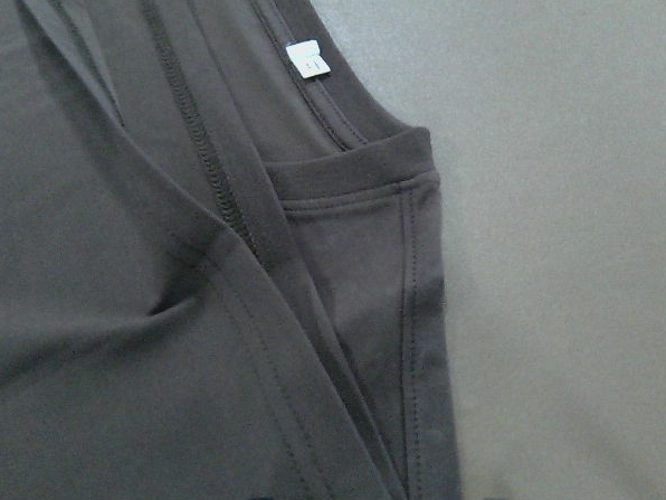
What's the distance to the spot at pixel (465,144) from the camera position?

19.8 centimetres.

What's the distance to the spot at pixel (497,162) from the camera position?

19.4 centimetres.

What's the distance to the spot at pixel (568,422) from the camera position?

15.9 centimetres.

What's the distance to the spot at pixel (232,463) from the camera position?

16.1 centimetres.

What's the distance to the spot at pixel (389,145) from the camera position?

19.2 centimetres.

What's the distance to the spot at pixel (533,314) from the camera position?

17.2 centimetres.

